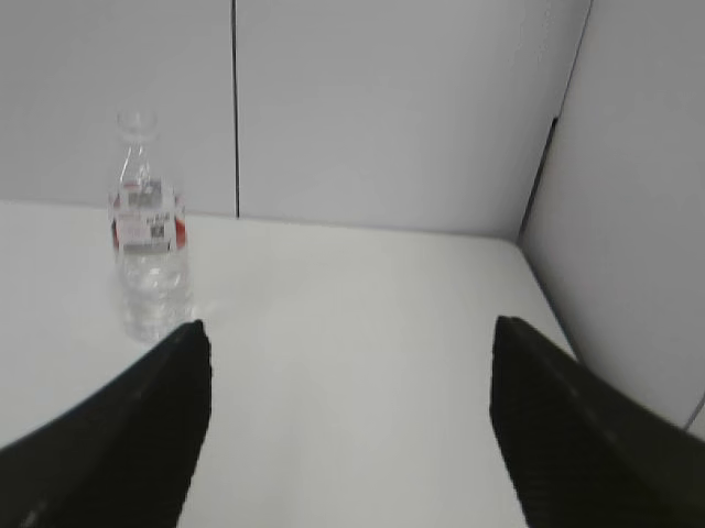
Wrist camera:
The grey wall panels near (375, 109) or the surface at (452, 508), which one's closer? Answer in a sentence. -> The surface at (452, 508) is nearer the lens.
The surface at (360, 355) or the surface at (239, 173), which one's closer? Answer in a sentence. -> The surface at (360, 355) is nearer the lens.
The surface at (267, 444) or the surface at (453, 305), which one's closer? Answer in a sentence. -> The surface at (267, 444) is nearer the lens.
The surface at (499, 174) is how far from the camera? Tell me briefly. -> 0.734 m, roughly.
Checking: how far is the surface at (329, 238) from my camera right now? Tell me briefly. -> 0.642 m or so.
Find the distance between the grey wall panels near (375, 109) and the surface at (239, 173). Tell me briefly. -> roughly 0.196 m
